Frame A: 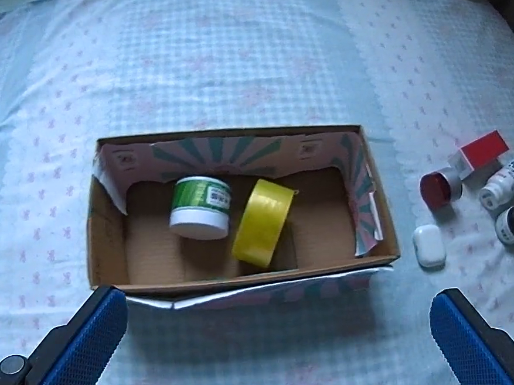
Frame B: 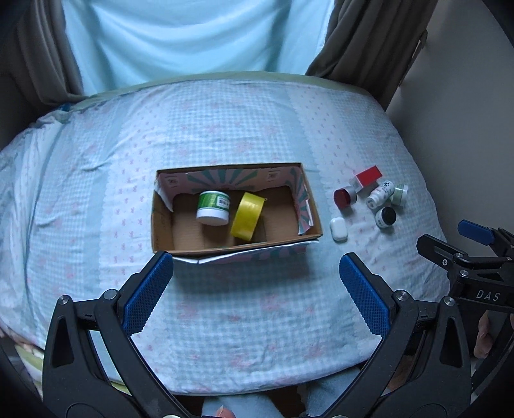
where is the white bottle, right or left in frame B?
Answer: right
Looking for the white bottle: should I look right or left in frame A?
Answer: right
